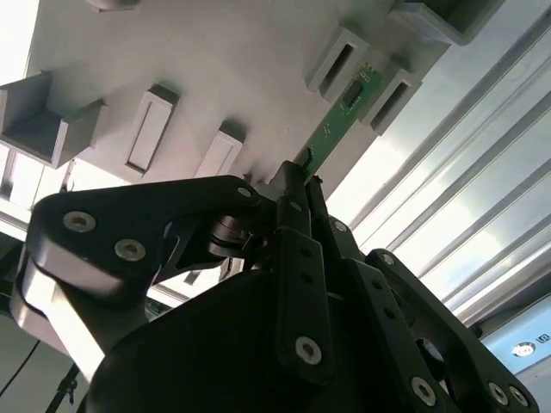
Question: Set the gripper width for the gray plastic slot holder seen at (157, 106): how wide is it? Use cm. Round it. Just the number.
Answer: 2

